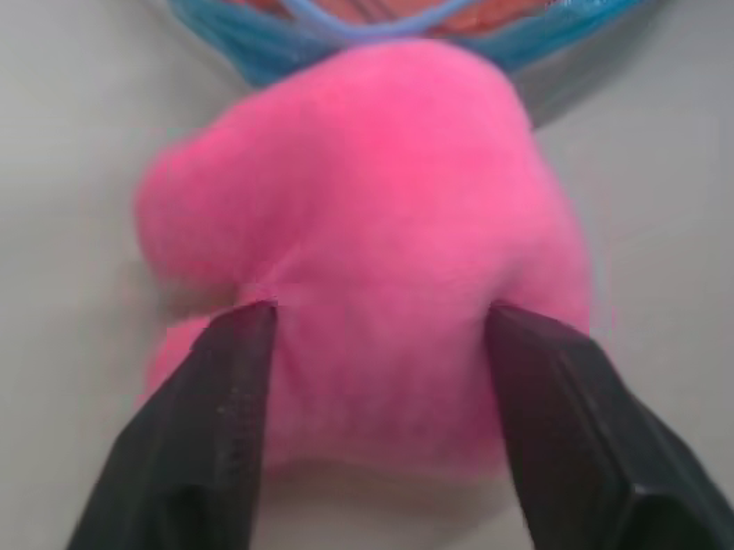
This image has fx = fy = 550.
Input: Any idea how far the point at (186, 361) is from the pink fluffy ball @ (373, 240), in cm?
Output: about 3.5 cm
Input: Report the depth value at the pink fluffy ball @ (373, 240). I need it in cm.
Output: about 8.9 cm
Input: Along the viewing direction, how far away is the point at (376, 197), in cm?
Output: about 9.1 cm
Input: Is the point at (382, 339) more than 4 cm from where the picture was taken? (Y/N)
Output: Y
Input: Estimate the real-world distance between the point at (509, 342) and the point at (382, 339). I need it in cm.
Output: about 2.0 cm
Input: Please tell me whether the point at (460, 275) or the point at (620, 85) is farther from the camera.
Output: the point at (620, 85)
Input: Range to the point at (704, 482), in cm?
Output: about 6.2 cm
